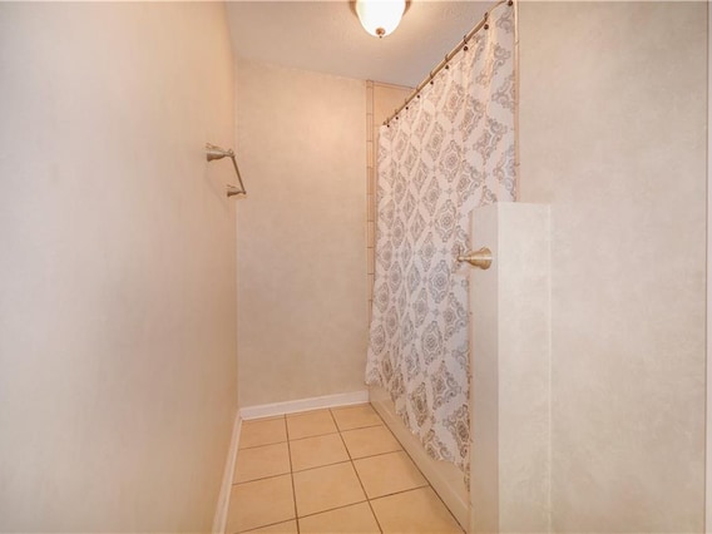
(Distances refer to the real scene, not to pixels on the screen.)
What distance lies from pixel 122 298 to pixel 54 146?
0.24 meters

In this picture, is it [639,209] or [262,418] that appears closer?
[639,209]

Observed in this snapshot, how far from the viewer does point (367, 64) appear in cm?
194

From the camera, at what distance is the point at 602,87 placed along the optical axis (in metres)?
0.63

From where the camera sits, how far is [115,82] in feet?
1.56

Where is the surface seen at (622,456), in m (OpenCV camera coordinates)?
(0.58, 0.41, 0.61)

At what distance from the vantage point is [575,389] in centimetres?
71

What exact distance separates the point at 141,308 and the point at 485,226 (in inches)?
32.9

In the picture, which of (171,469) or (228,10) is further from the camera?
(228,10)

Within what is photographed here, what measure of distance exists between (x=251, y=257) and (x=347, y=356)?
3.18ft

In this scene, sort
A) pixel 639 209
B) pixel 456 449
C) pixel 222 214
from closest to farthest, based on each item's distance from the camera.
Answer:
pixel 639 209
pixel 456 449
pixel 222 214

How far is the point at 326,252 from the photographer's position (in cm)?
211

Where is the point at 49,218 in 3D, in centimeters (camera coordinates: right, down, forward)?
(-34, -5, 35)

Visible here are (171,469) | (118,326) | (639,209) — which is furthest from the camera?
(171,469)

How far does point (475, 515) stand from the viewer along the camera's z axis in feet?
2.96

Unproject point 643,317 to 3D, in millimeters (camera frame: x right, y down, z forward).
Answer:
(585, 103, 568)

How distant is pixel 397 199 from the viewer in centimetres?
173

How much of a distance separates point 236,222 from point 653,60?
6.37 feet

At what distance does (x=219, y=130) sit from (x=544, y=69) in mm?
1297

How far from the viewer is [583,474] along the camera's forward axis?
0.69m

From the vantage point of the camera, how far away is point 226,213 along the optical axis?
1.56m

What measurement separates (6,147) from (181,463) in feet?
2.47

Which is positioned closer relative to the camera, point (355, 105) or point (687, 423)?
point (687, 423)
